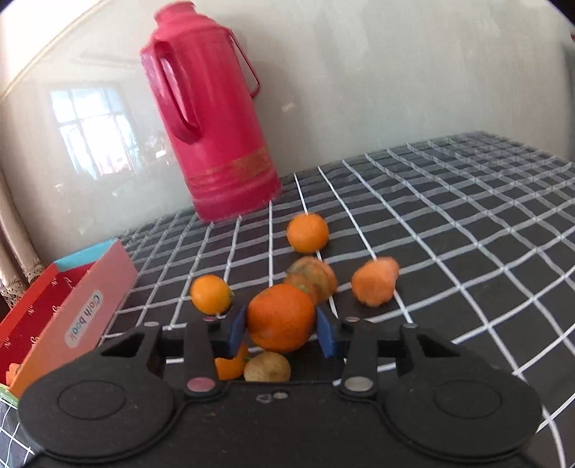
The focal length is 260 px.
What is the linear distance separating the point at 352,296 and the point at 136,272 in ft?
0.91

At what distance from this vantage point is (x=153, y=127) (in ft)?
1.48

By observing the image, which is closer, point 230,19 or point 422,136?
point 230,19

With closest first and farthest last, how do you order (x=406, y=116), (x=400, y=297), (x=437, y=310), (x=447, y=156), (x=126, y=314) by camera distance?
(x=437, y=310), (x=400, y=297), (x=126, y=314), (x=447, y=156), (x=406, y=116)

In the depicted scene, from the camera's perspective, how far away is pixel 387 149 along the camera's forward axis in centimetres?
47.4

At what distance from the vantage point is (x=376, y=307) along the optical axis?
172mm

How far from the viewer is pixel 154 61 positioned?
0.24m

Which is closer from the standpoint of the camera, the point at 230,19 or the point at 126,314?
the point at 126,314

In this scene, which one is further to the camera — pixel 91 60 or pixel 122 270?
pixel 91 60

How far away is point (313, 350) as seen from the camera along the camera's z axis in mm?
157

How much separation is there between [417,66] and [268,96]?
316 millimetres

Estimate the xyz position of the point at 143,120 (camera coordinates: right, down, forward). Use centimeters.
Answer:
(-27.4, -24.7, 44.1)

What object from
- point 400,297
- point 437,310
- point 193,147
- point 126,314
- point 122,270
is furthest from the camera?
point 193,147

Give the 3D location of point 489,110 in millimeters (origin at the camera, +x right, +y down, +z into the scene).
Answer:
(500, -320, 434)

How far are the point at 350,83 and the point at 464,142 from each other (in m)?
0.25

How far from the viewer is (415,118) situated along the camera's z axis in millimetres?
457

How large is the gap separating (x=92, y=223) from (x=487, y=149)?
86.2 cm

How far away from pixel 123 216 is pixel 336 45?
1.882 ft

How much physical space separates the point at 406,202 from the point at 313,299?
183 millimetres

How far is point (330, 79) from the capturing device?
424 millimetres

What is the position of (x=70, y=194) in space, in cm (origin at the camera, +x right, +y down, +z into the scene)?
(-51.4, -12.2, 49.6)

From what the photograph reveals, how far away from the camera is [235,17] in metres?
0.36

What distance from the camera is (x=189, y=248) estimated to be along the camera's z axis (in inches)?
13.54
